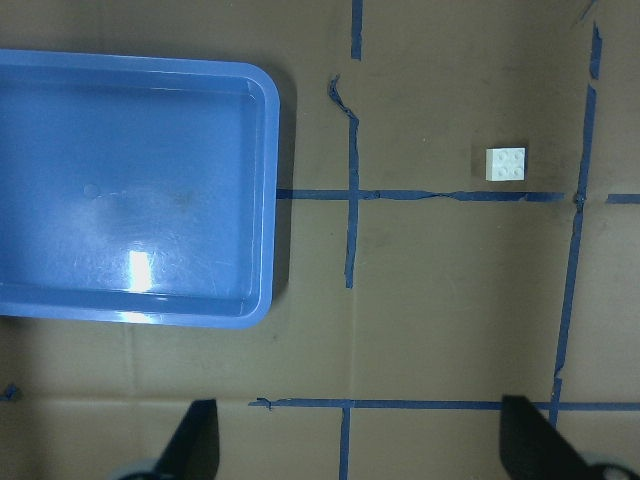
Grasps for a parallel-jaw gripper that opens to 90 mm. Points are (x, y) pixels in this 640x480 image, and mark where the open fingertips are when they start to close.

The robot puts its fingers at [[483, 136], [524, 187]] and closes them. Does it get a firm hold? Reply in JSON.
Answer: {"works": true}

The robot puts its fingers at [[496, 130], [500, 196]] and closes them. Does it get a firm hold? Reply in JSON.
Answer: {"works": true}

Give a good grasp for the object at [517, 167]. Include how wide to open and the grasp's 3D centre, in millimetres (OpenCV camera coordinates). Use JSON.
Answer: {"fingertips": [[475, 165], [527, 163]], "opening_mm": 53, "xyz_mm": [180, -74, 474]}

